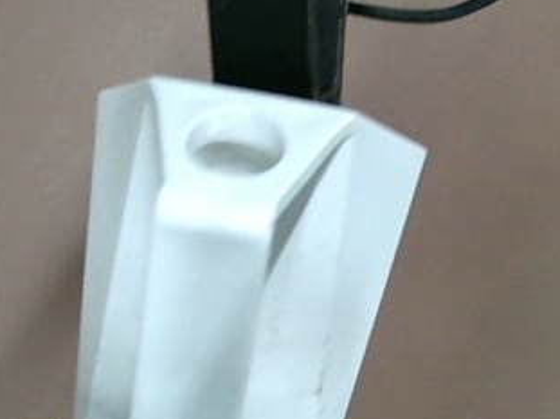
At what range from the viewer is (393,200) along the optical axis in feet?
0.62

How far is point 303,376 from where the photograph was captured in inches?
6.70

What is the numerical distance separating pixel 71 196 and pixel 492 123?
1.288 ft

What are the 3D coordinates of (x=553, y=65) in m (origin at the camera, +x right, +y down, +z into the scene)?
(0.281, -0.148, 0.701)

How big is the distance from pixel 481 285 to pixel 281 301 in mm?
498

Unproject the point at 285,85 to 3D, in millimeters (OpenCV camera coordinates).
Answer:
(2, -39, 221)

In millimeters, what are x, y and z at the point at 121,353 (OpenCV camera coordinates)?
(-37, 34, 166)

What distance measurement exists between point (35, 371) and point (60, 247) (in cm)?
9.4

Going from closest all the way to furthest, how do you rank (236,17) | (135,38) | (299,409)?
(299,409), (236,17), (135,38)

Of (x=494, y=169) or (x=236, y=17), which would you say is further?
(x=494, y=169)

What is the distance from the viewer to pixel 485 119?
0.67 m

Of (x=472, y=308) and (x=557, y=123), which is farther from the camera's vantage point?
(x=557, y=123)

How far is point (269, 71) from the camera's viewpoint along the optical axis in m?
0.22

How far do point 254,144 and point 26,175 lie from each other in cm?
43.7

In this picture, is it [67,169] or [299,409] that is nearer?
[299,409]

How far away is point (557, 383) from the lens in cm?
61.7

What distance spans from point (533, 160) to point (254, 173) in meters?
0.57

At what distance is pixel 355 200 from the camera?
0.575 ft

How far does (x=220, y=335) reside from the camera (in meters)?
0.15

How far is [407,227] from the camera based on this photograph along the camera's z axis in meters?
0.62

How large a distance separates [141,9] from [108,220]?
18.80 inches

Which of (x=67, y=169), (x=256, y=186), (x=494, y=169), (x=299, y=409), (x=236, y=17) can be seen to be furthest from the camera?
(x=494, y=169)

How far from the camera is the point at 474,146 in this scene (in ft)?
2.15
